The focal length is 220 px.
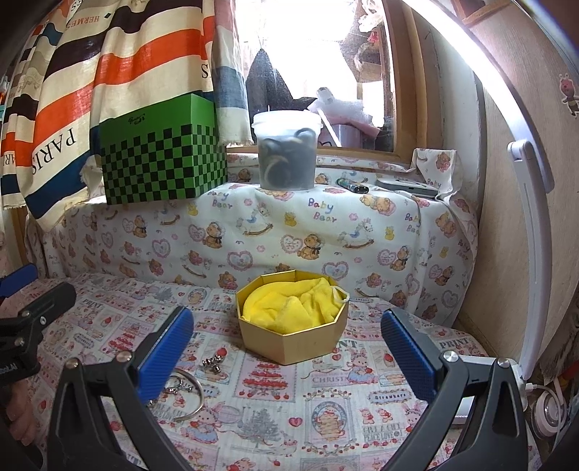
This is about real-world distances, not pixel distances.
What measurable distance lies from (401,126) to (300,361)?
440mm

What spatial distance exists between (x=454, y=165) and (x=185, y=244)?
0.425 meters

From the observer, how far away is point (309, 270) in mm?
301

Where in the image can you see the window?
[311,69]

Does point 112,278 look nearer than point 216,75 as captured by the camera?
No

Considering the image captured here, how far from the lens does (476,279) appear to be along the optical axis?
237mm

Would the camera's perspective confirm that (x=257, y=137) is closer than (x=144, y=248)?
Yes

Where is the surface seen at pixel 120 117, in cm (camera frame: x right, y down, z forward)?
(-23.2, -17.7, 20.2)

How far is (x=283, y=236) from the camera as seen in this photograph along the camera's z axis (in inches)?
11.29

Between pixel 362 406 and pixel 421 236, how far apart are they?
0.714 ft

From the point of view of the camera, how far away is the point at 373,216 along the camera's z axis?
26.0 cm

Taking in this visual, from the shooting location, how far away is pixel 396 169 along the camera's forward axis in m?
0.346

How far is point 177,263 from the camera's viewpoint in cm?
31.3

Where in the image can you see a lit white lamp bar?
[512,112]

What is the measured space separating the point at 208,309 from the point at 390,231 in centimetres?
26.0

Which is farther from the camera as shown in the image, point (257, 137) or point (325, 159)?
point (325, 159)

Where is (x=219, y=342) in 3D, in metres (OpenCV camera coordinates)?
(-0.075, 0.107, 0.216)

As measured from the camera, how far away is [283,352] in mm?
184

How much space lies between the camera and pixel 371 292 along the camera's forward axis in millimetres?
307
